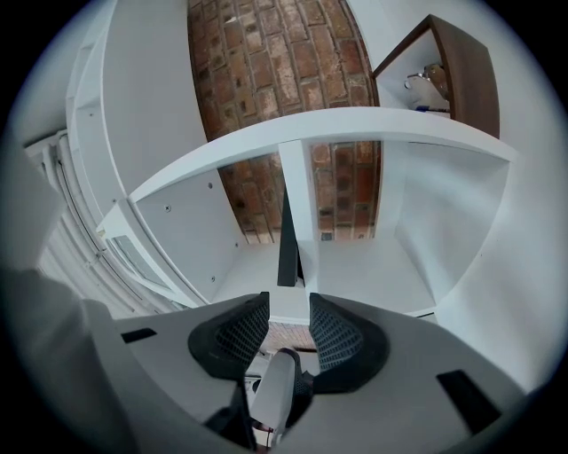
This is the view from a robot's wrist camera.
> Point to a shelf board, then give the depth in cm.
column 364, row 270, 26 cm
> Let me know the depth of the spot at column 307, row 179. Use cm. A rough figure will do. Number only.
9
> Estimate the camera's range to the spot at column 270, row 215. Use cm. A rough figure will do. Number only.
46
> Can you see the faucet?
no
